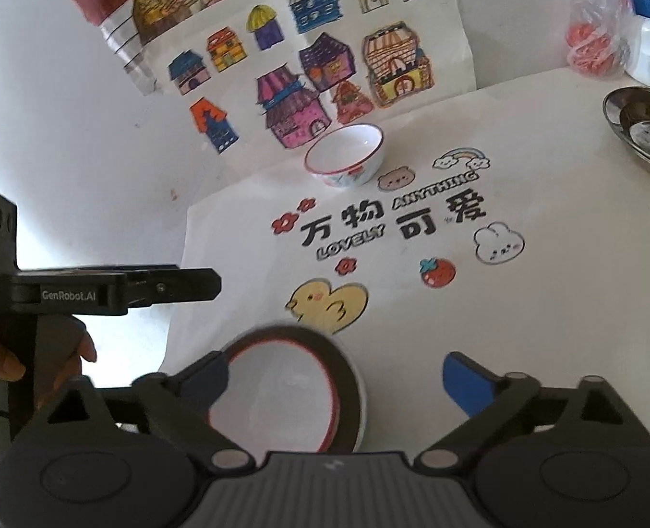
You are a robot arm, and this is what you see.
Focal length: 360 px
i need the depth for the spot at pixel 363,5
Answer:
roughly 322 mm
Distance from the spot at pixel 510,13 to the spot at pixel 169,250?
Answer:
roughly 626 mm
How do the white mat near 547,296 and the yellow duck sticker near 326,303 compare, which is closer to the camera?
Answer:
the white mat
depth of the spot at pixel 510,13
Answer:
roughly 319 mm
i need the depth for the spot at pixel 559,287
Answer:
roughly 206 mm
